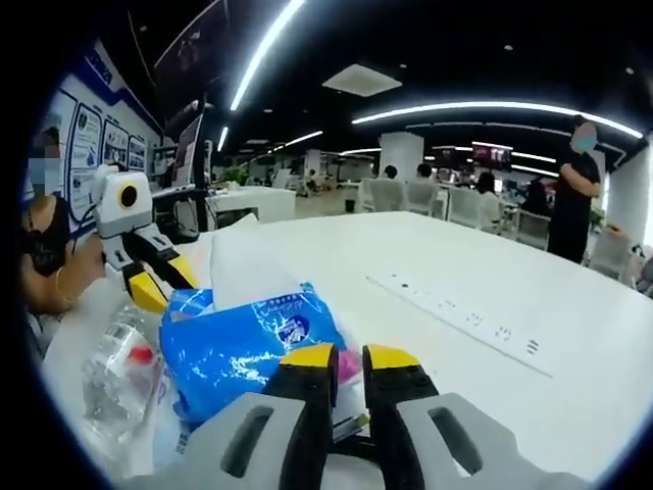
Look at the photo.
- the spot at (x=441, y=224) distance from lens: 773 millimeters.
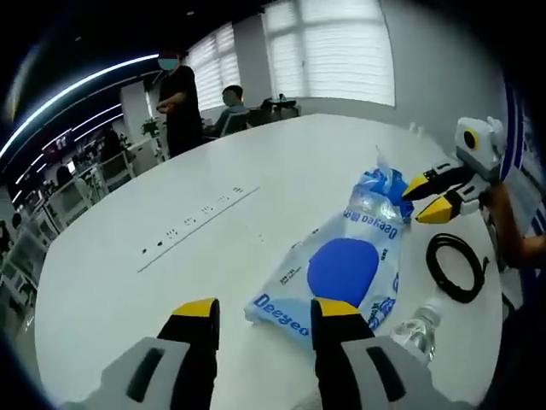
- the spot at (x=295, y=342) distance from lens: 144 millimeters.
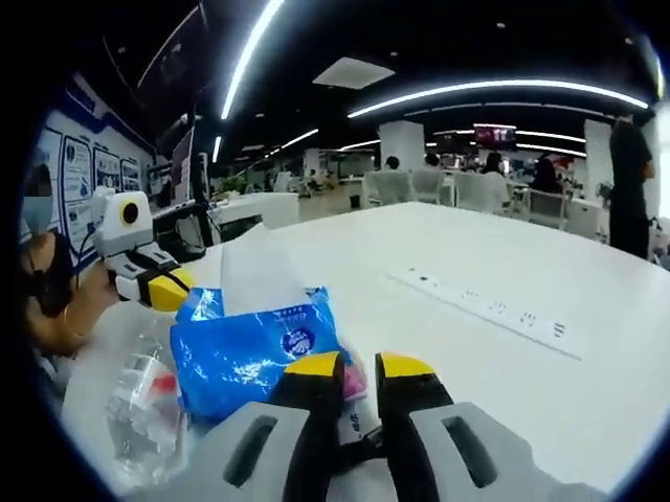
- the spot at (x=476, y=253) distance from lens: 380 millimeters.
